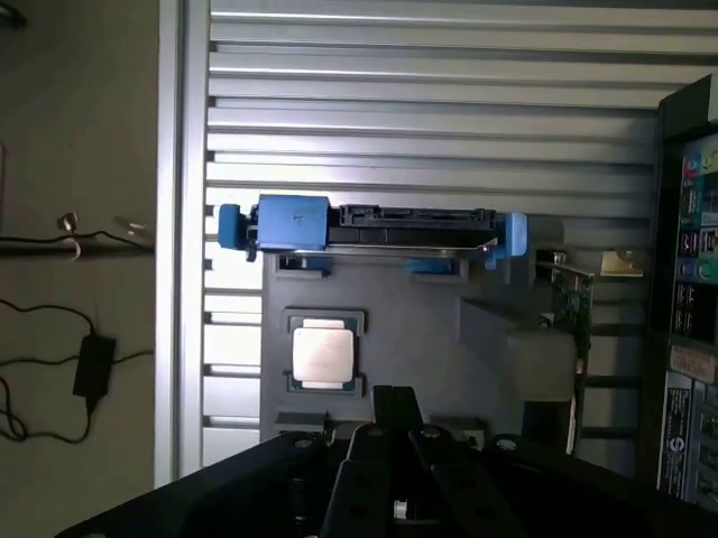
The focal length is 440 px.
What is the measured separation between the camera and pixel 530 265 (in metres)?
0.29

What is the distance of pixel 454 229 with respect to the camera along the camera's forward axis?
170 millimetres

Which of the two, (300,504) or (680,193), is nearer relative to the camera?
(300,504)

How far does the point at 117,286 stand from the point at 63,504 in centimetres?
64.0

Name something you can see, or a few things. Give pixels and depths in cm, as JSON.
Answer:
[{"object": "holder", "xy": [495, 359], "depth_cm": 21.1}, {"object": "silver processor", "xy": [327, 356], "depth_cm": 30.8}]

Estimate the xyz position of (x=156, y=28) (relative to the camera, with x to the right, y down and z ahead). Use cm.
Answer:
(-53.2, -64.9, 115.2)

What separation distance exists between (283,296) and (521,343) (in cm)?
18.6

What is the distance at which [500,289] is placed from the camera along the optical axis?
12.52 inches

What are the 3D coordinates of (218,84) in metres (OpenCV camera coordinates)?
(-0.104, -0.141, 0.326)

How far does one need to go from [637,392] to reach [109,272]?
1.23 metres

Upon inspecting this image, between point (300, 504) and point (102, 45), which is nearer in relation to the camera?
point (300, 504)

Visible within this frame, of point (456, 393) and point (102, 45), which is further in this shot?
point (102, 45)

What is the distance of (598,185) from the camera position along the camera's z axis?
12.64 inches

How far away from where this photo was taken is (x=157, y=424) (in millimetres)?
334

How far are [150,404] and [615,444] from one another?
116.7cm

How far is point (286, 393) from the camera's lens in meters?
0.32

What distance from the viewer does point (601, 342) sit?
327mm

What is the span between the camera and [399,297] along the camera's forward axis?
31.9cm
